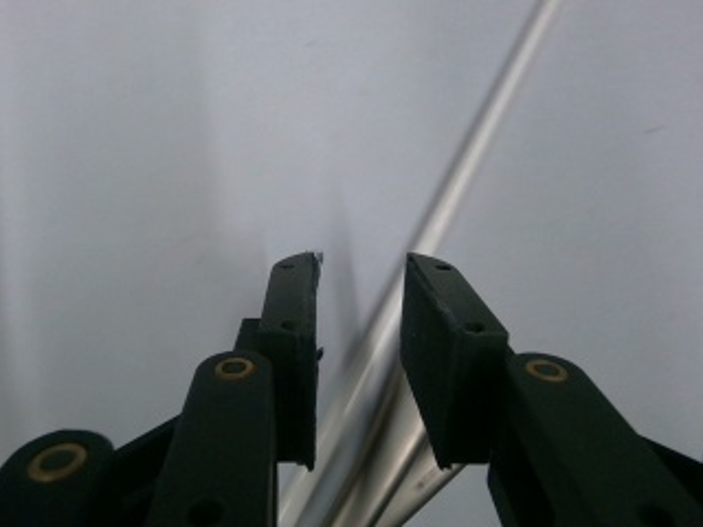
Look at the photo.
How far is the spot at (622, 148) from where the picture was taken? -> It's 15.0 cm away.
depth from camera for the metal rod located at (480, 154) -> Somewhere near 14.7 cm.
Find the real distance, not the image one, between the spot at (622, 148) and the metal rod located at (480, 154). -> Roughly 4.4 cm.
